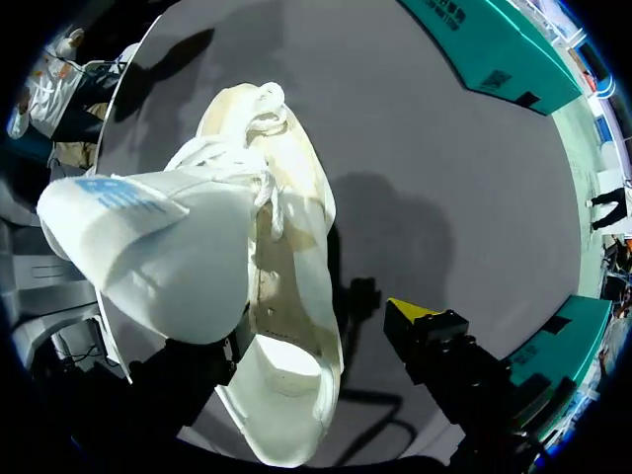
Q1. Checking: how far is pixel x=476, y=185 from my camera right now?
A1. 18.3 cm.

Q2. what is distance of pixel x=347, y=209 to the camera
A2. 18.4 cm.

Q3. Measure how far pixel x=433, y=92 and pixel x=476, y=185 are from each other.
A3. 12.4 cm.

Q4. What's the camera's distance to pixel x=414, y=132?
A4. 18.7 cm.

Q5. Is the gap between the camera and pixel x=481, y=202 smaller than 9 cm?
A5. Nope.

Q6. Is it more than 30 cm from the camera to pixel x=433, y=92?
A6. Nope.

